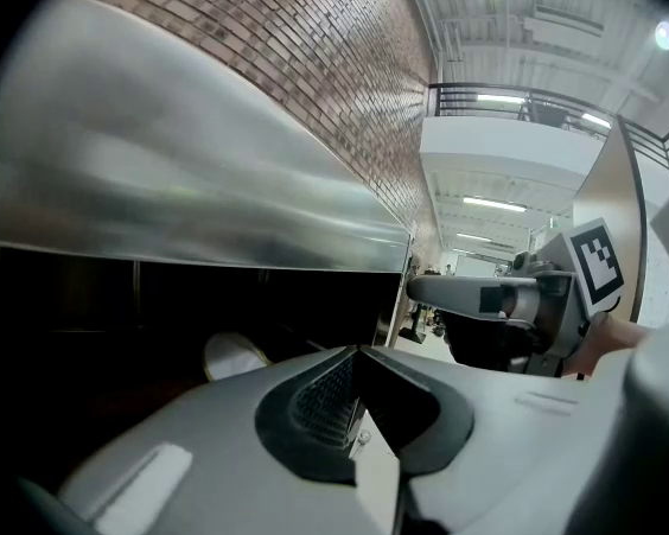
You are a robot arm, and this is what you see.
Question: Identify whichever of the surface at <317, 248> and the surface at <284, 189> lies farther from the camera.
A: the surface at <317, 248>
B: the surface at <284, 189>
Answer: A

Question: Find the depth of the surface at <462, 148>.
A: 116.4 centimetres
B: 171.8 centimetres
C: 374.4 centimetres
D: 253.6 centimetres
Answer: B

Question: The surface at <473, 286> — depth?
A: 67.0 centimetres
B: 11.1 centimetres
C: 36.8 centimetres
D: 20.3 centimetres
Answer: B

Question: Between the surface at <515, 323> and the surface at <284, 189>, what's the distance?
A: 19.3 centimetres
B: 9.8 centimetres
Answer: A

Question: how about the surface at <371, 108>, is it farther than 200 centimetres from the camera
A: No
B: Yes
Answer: A

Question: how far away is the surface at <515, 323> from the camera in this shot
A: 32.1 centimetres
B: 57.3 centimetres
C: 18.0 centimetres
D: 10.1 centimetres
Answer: D

